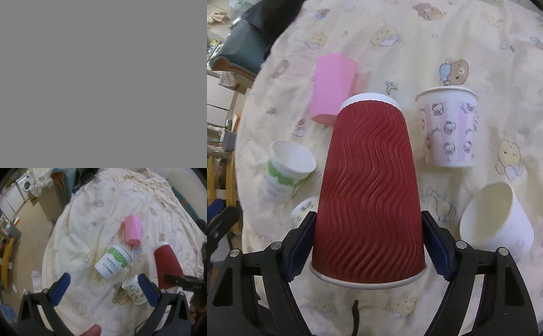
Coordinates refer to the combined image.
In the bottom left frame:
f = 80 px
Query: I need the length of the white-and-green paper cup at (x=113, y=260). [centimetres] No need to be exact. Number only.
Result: 8
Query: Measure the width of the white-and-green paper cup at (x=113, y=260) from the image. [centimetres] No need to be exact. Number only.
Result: 6
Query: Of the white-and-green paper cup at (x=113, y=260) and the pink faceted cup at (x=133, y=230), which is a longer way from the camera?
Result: pink faceted cup
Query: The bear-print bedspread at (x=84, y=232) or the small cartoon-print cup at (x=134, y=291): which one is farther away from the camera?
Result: bear-print bedspread
